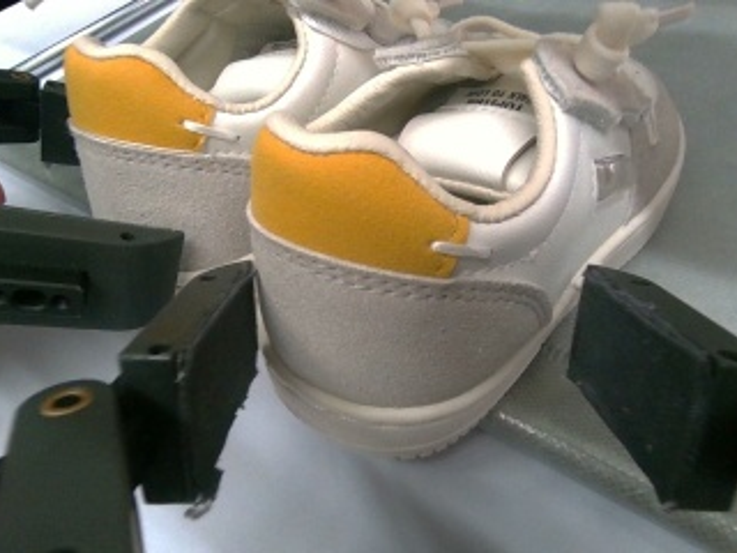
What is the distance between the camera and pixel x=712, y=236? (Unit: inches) Estimated at 5.9 in.
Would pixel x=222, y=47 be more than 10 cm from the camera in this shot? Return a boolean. True
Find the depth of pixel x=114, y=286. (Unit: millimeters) Maybe 99 mm.
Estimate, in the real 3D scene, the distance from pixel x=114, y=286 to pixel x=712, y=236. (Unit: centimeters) Around 16.3 cm.
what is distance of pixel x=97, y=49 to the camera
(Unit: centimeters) Its depth is about 11.1 cm.
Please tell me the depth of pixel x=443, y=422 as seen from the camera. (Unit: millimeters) The depth is 106 mm.
